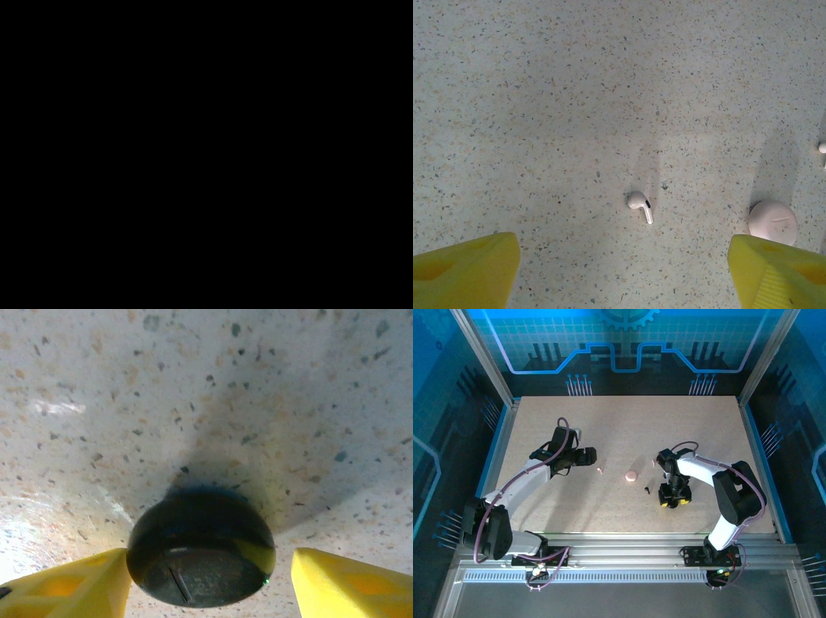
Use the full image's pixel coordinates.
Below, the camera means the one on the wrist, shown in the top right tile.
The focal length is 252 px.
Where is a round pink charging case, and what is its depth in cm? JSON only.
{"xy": [772, 221], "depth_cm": 23.7}
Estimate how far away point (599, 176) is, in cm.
22.6
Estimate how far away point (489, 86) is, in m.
0.217
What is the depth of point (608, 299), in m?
0.210
